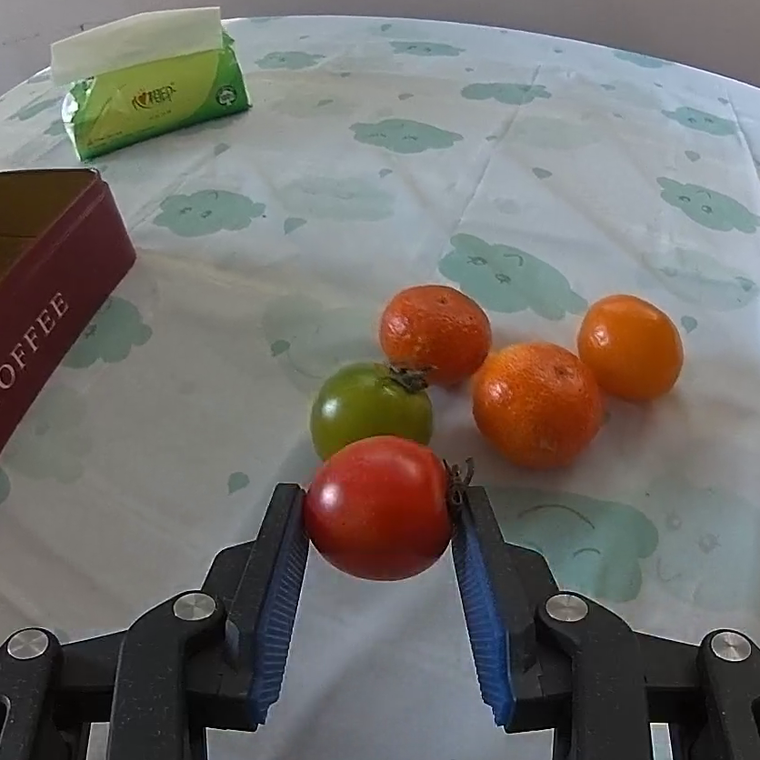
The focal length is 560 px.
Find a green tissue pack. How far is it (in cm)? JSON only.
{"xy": [149, 74], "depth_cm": 33.4}
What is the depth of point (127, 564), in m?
0.16
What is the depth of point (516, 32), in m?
0.48
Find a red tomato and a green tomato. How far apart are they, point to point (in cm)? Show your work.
Red tomato: pixel (376, 517), depth ≈ 10.4 cm
Green tomato: pixel (362, 402), depth ≈ 15.9 cm
Offset in the image plane ≈ 1.8 cm
Depth offset = 15.9 − 10.4 = 5.5 cm
Distance = √(offset in the image plane² + depth offset²) = √(1.8² + 5.5²) = 5.8 cm
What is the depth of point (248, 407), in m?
0.20
